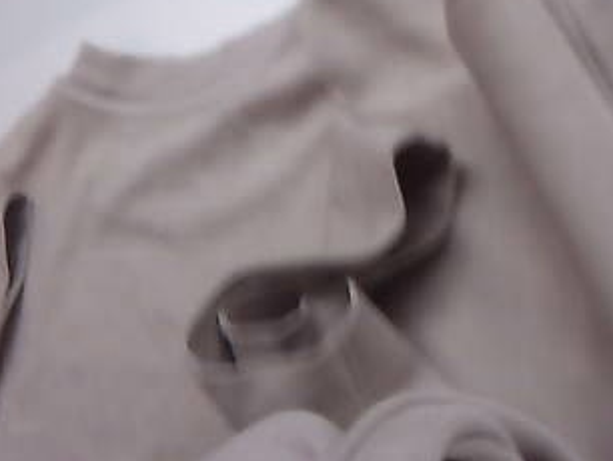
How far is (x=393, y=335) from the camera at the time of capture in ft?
0.812

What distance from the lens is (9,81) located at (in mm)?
529

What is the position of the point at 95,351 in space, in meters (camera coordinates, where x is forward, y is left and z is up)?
(0.389, 0.084, -0.048)

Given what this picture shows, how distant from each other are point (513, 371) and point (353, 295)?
46 millimetres

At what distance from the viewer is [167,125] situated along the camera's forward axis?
0.390 m

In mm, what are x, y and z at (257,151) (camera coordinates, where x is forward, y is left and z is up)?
(346, 18, 30)

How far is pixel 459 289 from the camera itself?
0.834 ft

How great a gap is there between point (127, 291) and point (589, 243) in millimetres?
226

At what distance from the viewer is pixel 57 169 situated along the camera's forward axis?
0.443 m

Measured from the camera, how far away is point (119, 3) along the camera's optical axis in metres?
0.458

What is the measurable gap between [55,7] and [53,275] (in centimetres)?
16.4

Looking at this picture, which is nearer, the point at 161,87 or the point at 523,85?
the point at 523,85

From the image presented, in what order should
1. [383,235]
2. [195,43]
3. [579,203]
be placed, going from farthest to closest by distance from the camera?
1. [195,43]
2. [383,235]
3. [579,203]

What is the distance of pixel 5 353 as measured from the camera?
1.454 feet

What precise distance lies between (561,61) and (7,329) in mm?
314

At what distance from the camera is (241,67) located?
0.364 m

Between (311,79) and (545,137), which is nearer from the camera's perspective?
(545,137)

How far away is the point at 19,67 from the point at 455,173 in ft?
1.116

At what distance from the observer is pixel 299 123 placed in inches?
12.98

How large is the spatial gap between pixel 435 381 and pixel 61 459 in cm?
18.6

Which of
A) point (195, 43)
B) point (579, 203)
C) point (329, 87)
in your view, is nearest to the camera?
point (579, 203)

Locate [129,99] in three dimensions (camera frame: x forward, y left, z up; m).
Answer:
(0.418, 0.079, 0.059)
